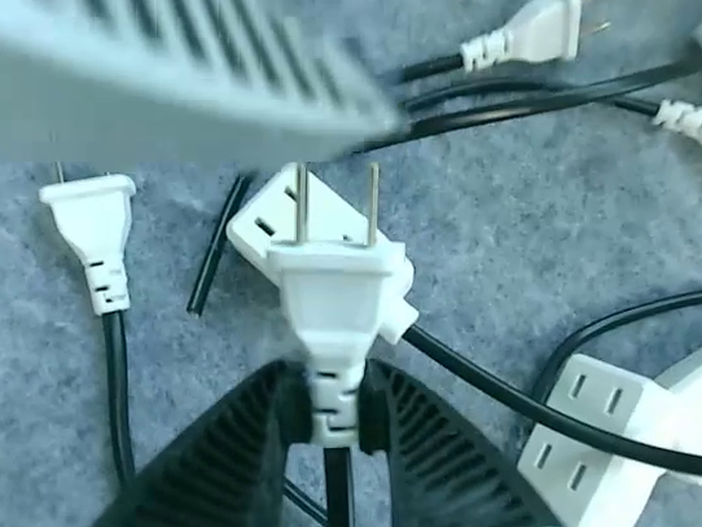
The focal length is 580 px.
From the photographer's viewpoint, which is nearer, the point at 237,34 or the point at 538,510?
the point at 237,34

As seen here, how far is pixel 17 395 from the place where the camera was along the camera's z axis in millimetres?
166

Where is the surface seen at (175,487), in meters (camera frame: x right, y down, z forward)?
(-0.026, 0.034, 0.089)

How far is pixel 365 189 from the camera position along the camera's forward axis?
0.184 m

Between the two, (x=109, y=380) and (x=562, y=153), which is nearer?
(x=109, y=380)

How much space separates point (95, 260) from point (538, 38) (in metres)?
0.150

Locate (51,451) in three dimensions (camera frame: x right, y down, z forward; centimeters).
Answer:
(-8.1, 5.1, 16.4)

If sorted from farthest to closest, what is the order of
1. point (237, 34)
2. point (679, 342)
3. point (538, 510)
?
point (679, 342) → point (538, 510) → point (237, 34)

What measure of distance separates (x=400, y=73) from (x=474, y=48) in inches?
0.97

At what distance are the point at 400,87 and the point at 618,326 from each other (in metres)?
0.103

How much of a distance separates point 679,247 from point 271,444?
0.153 m

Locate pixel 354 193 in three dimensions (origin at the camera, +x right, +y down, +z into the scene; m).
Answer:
(0.001, -0.022, 0.183)

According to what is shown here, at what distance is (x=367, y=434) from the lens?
11.5 cm

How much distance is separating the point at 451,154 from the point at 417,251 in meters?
0.034

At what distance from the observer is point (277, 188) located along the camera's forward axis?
0.537 feet

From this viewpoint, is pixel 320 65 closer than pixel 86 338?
Yes

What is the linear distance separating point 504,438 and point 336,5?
0.487 feet

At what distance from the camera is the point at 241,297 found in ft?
0.573

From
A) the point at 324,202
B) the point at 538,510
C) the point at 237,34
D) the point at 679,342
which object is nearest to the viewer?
the point at 237,34

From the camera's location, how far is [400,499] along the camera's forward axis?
8.8 centimetres

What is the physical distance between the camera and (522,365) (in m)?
0.176

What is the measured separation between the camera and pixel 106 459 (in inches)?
6.46

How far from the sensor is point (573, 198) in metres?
0.187
